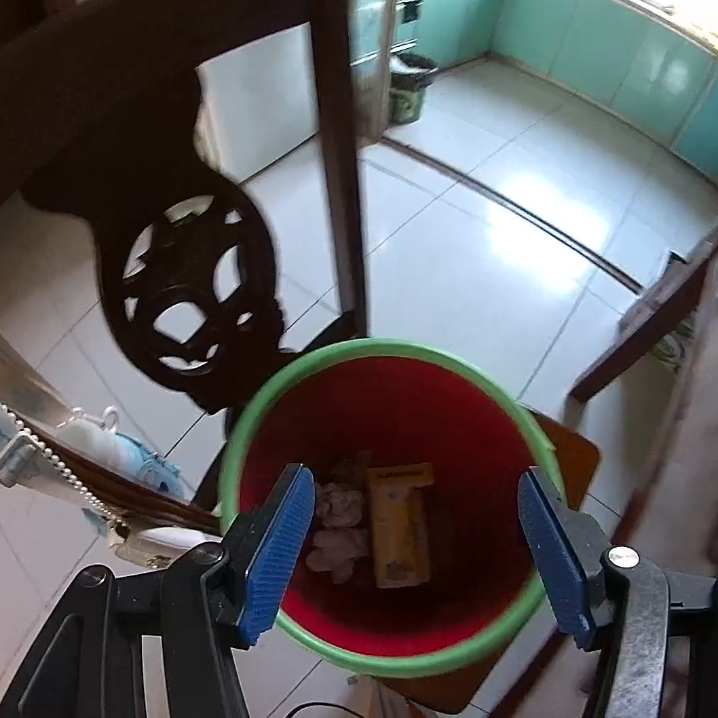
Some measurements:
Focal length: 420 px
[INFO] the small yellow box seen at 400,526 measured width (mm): 61
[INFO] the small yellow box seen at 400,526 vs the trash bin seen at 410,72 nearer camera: small yellow box
